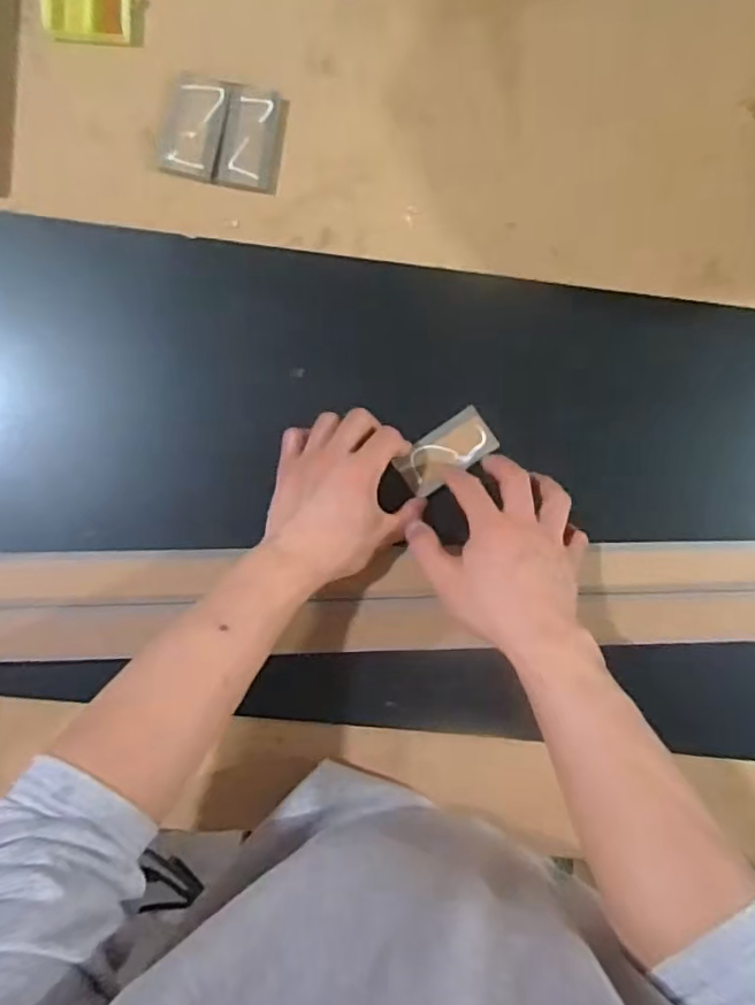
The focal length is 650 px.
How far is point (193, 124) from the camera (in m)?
0.503
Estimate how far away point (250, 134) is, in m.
0.512
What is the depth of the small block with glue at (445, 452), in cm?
52.0
